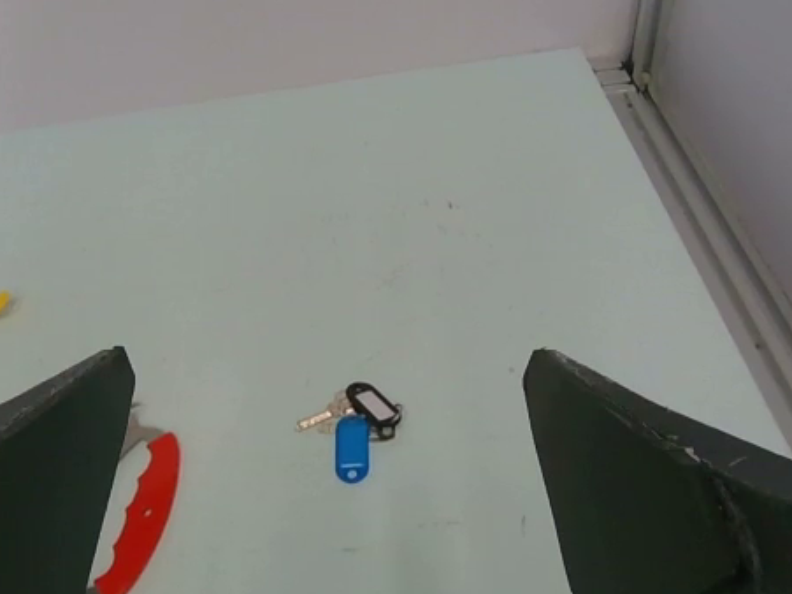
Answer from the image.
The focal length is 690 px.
The gripper lines up with the red plastic handle by moving to the left.
If the robot picked up the red plastic handle, it would carry it to the blue-capped key by moving it to the right in the frame.
